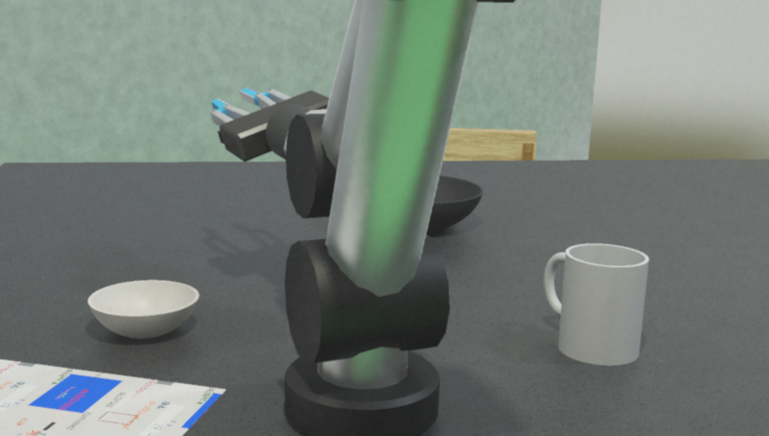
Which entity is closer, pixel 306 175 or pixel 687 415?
pixel 687 415

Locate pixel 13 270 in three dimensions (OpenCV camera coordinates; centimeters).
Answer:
(-41.2, 5.8, 102.3)

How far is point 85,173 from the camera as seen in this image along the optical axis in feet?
5.004

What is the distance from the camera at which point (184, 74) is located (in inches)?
152.84

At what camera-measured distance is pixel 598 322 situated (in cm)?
80.4

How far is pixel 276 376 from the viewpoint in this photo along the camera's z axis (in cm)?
76.9

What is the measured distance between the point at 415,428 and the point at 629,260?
0.294 meters

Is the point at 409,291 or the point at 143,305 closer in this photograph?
the point at 409,291

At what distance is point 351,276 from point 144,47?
331.7cm

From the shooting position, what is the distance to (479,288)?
1.008 meters

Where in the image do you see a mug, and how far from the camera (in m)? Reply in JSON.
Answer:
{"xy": [599, 302], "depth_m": 0.799}

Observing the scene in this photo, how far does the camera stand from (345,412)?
0.647 metres

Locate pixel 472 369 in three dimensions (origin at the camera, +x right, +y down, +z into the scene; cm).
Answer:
(7.5, 13.0, 79.6)

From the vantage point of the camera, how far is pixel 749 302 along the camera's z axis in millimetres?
990

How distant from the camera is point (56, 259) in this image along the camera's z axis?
1066mm

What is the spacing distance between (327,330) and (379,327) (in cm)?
3.9

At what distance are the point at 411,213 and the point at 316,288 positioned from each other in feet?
0.278

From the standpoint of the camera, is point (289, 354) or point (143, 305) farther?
point (143, 305)
